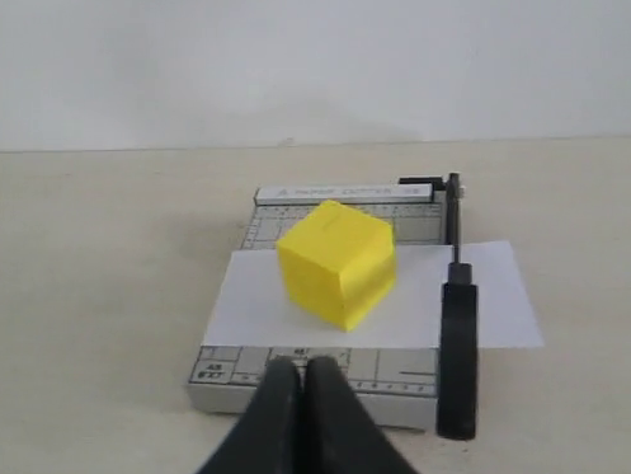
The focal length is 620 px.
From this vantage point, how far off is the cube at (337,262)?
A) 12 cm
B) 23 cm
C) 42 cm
C)
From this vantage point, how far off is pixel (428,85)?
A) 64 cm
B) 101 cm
A)
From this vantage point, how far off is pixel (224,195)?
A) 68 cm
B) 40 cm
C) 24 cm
A)
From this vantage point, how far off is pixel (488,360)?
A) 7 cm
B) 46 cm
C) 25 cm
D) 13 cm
B)
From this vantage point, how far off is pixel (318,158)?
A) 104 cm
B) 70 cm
B)
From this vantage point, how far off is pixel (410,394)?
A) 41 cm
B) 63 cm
A)
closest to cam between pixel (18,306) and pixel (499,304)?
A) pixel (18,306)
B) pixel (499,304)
B)
